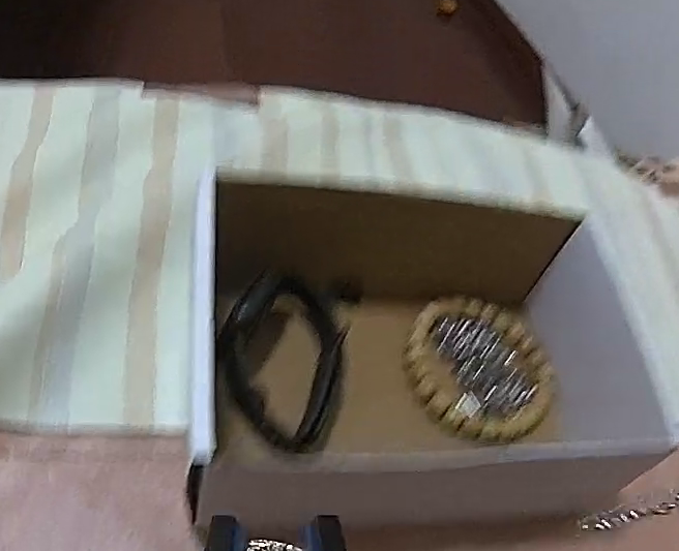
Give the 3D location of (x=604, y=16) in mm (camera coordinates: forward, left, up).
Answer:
(1190, -568, 563)

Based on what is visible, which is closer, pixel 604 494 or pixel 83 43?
pixel 604 494

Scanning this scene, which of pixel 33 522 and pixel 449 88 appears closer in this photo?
pixel 33 522

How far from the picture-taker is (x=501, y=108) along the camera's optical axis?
137.4 centimetres

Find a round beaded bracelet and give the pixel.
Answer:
(480, 368)

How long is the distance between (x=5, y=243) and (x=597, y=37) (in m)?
1.291

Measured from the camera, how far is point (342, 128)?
1.269 ft

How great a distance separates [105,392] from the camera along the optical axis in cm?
24.2

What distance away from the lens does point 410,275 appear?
0.981ft

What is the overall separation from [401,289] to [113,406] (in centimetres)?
14.4

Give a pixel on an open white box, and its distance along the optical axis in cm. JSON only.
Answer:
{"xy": [431, 488], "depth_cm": 20.2}

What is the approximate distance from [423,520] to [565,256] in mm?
143

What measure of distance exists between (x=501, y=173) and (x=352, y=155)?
0.335 ft

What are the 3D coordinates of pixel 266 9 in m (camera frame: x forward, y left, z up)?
(1.427, 0.159, 0.643)

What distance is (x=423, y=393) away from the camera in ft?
0.907

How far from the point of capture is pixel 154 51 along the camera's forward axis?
1.209 metres

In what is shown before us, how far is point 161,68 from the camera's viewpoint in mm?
1175

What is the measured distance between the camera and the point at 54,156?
31.4 cm

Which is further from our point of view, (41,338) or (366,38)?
(366,38)

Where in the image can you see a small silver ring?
(277, 549)
